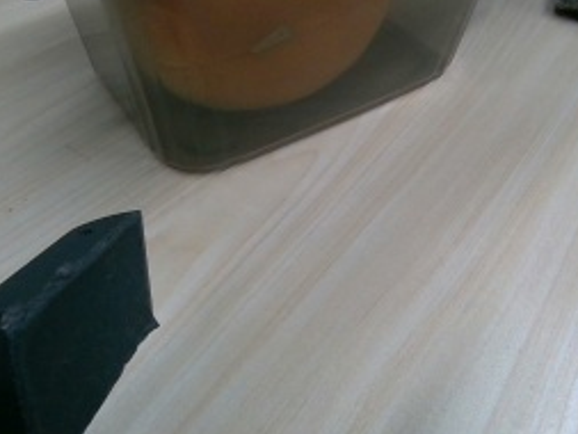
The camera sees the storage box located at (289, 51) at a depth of 21.6 centimeters.
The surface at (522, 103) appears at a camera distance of 29.0 centimeters.
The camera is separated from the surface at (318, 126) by 26.4 centimeters.
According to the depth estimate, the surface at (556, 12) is 36.3 centimeters from the camera.
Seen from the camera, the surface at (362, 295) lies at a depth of 20.5 centimeters.
